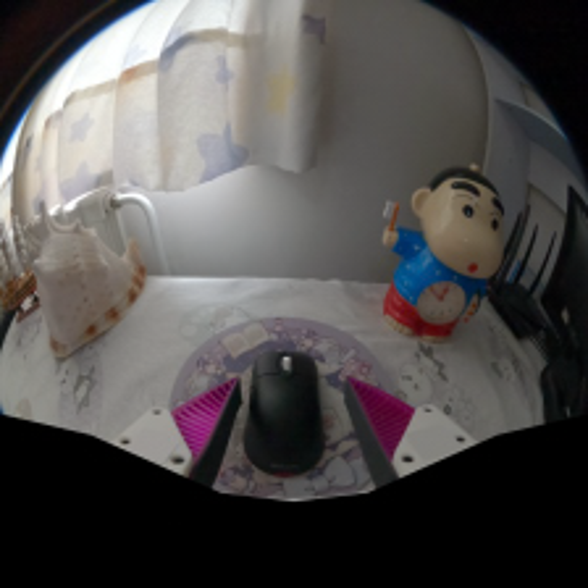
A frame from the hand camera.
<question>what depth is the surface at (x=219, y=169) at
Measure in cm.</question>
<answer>roughly 32.6 centimeters</answer>
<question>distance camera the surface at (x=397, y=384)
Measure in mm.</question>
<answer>roughly 207 millimeters</answer>
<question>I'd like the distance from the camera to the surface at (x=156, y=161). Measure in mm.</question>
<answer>roughly 293 millimeters</answer>
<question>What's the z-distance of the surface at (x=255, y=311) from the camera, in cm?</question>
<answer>roughly 27.0 centimeters</answer>
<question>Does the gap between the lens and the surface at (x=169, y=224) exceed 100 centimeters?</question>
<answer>no</answer>
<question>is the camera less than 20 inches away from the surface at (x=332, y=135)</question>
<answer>yes</answer>
